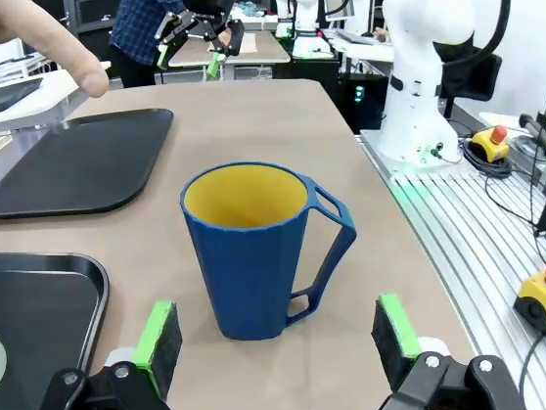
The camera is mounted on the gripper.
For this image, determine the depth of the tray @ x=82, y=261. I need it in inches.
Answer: 12.0 inches
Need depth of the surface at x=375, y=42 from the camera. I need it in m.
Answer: 2.143 meters
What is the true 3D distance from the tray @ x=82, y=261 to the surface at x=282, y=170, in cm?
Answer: 21.7 centimeters
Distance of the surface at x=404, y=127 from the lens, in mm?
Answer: 743 millimeters
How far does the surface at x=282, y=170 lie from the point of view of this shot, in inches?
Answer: 9.3 inches
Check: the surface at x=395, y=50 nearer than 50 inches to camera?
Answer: yep
